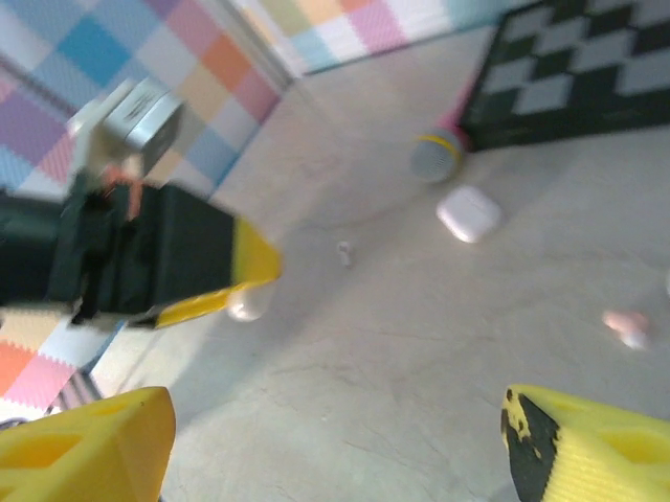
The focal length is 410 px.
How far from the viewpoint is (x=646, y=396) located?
0.240 m

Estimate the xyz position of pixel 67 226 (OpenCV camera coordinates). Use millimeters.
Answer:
(-103, -10, 160)

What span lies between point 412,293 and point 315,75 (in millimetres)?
611

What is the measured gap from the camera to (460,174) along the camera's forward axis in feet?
1.423

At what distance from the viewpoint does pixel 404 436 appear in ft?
1.030

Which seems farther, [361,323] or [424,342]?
[361,323]

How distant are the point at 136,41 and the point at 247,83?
231 millimetres

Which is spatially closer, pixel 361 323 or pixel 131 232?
pixel 131 232

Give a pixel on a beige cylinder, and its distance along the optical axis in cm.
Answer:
[434, 156], 41.5 cm

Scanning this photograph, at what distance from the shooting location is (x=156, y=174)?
2.597 ft

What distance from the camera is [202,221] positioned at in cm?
18.7

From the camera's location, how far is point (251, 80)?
89.8 centimetres

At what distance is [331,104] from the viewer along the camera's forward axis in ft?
2.353

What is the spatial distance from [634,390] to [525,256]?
12.4 centimetres

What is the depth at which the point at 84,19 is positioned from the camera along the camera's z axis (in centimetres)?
68.0

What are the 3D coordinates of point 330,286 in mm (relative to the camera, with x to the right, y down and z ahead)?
(0, 37, 460)

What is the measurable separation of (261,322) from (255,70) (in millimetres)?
636

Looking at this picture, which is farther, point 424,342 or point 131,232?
point 424,342
